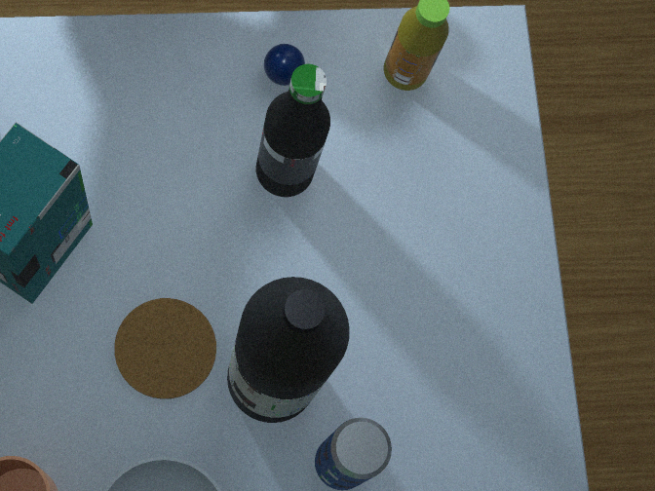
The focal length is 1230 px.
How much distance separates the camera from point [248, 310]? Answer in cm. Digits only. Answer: 97.0
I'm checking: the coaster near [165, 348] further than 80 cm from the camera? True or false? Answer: true
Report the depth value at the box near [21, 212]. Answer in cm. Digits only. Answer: 102.5
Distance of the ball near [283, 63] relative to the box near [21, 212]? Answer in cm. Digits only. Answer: 34.3
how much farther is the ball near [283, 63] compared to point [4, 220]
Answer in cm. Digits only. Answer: 22.3
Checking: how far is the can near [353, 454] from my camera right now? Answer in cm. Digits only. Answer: 105.5
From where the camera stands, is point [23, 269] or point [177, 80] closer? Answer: point [23, 269]
